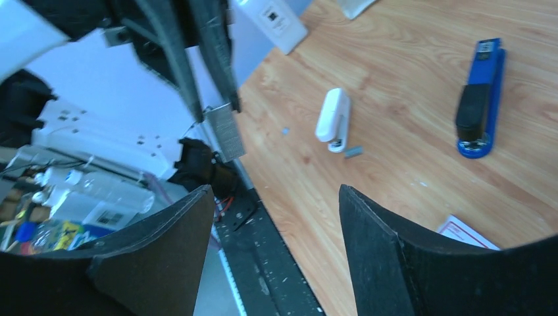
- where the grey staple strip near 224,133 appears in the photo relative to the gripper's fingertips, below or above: above
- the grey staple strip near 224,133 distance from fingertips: 0.038 m
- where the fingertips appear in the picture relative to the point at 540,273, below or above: above
